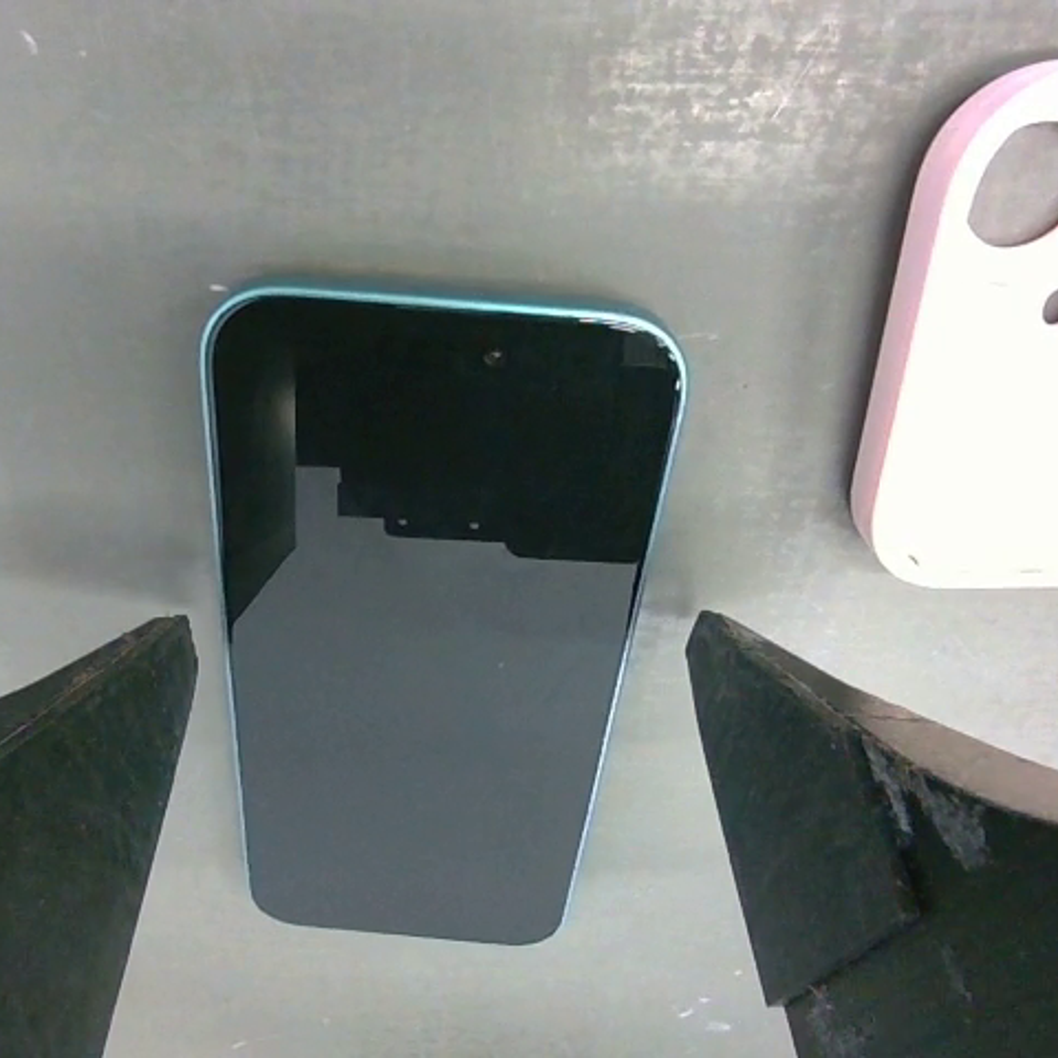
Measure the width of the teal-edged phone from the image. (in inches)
2.8
